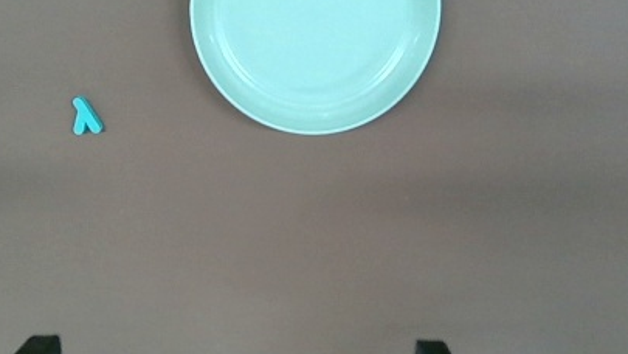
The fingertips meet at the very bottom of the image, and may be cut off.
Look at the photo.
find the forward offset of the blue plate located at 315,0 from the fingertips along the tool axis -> approximately 35 cm
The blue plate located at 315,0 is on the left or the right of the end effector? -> right
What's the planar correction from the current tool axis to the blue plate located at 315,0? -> right 4 cm / up 13 cm
